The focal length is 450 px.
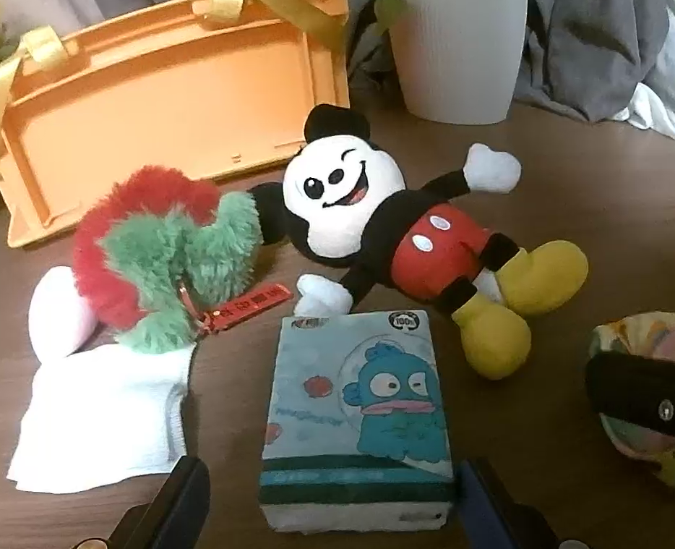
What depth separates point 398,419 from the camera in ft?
0.383

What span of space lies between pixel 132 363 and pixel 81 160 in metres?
0.187

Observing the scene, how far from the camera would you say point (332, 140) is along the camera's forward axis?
0.208 metres

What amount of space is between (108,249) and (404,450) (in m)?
0.119

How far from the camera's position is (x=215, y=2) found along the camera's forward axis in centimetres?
23.2

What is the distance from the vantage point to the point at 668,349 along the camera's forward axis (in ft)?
0.374

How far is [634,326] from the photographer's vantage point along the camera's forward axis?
0.126m

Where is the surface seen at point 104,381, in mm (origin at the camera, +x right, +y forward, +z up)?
(-98, 163, -41)

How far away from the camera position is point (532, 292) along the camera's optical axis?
0.521ft

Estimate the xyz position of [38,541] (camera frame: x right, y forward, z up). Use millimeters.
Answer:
(-110, 112, -91)

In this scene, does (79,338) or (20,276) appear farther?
(20,276)

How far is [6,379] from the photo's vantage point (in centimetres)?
18.0

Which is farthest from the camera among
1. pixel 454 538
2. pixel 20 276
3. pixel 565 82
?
pixel 565 82

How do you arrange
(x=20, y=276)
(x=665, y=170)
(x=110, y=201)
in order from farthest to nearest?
(x=665, y=170), (x=20, y=276), (x=110, y=201)

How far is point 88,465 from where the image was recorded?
13.3 centimetres

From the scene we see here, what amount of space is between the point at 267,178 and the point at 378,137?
0.116 meters

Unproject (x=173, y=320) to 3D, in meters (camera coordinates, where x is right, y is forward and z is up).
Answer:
(-0.065, 0.167, -0.017)

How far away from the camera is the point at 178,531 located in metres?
0.080

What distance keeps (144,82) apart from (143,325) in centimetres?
18.6

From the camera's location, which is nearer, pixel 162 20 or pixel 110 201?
pixel 110 201

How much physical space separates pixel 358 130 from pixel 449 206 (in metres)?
0.069

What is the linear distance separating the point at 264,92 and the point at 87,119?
0.125 metres

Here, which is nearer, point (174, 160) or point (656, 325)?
point (656, 325)
